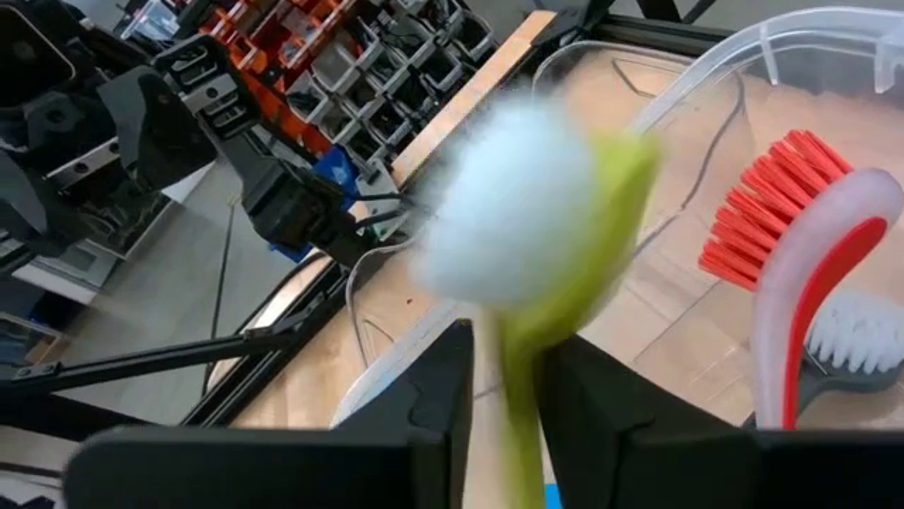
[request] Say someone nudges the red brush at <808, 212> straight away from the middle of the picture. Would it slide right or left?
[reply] right
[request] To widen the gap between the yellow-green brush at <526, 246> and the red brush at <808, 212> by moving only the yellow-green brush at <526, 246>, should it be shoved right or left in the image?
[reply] left
